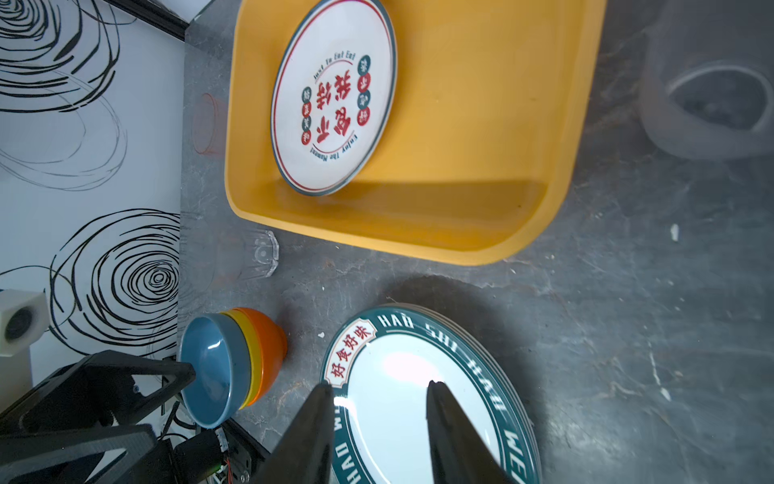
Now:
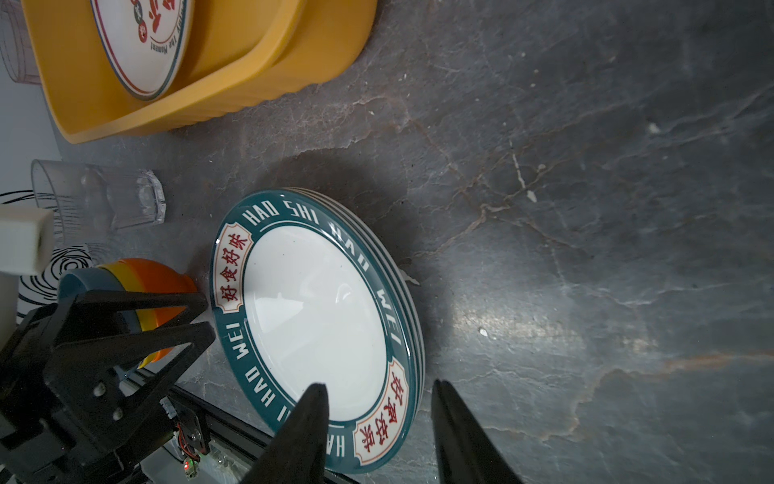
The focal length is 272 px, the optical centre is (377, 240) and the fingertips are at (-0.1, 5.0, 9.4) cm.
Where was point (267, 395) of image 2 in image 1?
[352, 475]
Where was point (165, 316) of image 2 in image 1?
[269, 368]
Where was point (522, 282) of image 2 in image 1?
[646, 463]
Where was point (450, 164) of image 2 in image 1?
[585, 338]
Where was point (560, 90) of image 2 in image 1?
[704, 322]
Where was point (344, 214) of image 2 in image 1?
[486, 357]
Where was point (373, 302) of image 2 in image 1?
[495, 436]
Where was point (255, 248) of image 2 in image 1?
[375, 341]
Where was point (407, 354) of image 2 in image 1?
out of view
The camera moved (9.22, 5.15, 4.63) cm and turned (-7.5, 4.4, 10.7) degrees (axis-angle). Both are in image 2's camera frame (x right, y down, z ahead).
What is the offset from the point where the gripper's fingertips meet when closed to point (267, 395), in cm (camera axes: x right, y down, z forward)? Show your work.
In image 1: (352, 475)
Lens distortion: small
With the camera's turn undone = (352, 475) rotated by (7.5, -4.4, -10.7) degrees = (371, 422)
Shift in x = 371 - 267 = 104 px
Pixels from centre = 371 - 377 = -6 px
Depth = (focal length × move right - pixels from centre × move ahead) / shift = (272 × 9.22 - (-6) × 4.63) / 104 = (2507.84 - (-27.78)) / 104 = 2535.62 / 104 = 24.4 cm
Right of the camera ≈ -9.9 cm
Down from the camera ≈ 13.0 cm
Offset = (right, down, depth) - fingertips = (-9.9, 13.0, 24.4) - (-0.1, 5.0, 9.4) = (-9.8, 8.0, 15.0) cm
Would closing now pinch that exact spot? no
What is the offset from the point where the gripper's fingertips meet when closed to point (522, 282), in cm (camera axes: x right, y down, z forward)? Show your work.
In image 1: (646, 463)
Lens distortion: small
With the camera's turn undone = (646, 463) rotated by (7.5, -4.4, -10.7) degrees = (617, 354)
Shift in x = 617 - 522 = 95 px
Pixels from centre = 617 - 377 = 240 px
Depth = (focal length × move right - pixels from centre × move ahead) / shift = (272 × 9.22 - 240 × 4.63) / 95 = (2507.84 - 1111.2) / 95 = 1396.64 / 95 = 14.7 cm
Right of the camera = (x - centre x) × depth / focal length = (522 - 377) × 14.7 / 272 = 7.8 cm
Down from the camera = (y - centre y) × depth / focal length = (282 - 240) × 14.7 / 272 = 2.3 cm
Offset = (right, down, depth) - fingertips = (7.8, 2.3, 14.7) - (-0.1, 5.0, 9.4) = (7.9, -2.7, 5.3) cm
Would closing now pinch that exact spot? no
